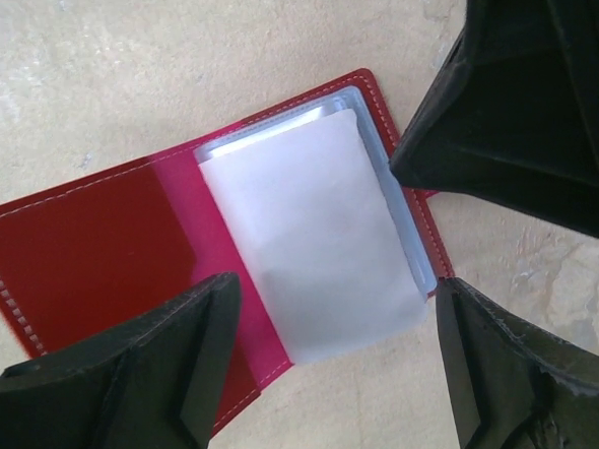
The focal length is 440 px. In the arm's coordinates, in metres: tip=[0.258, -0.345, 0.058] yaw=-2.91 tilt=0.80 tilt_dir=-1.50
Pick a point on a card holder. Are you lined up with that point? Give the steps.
Card holder: pixel (85, 251)
Going straight down, the gripper lands at: (329, 270)
Error right in the image ≈ -0.079 m
Error up in the image ≈ 0.012 m
Image right, in the arm's axes = (cos(yaw), sin(yaw)) = (cos(-2.91), sin(-2.91)) = (-0.973, -0.230)
Image up, in the arm's axes = (-sin(yaw), cos(yaw)) = (0.230, -0.973)
Move = error right × image right + error up × image up = -0.079 × (-0.973, -0.230) + 0.012 × (0.230, -0.973) = (0.080, 0.006) m
Target = tip + move = (0.258, -0.345) + (0.080, 0.006) = (0.338, -0.339) m
Length of the move = √(0.080² + 0.006²) = 0.080 m
Lined up (within 0.02 m)? 0.080 ≥ 0.02, so no
